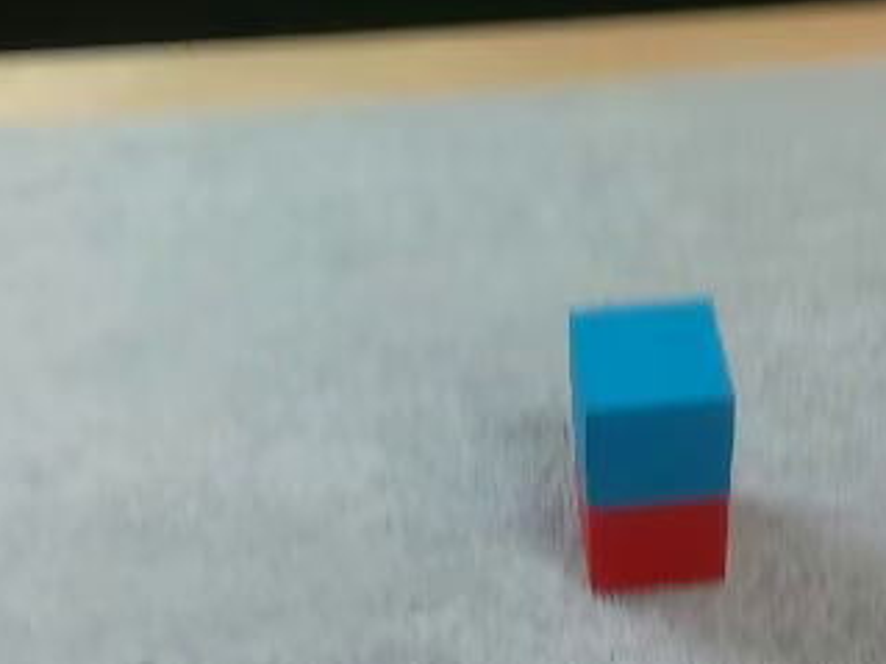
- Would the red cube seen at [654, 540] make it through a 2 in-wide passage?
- Yes
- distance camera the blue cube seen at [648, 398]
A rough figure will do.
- Roughly 17 in
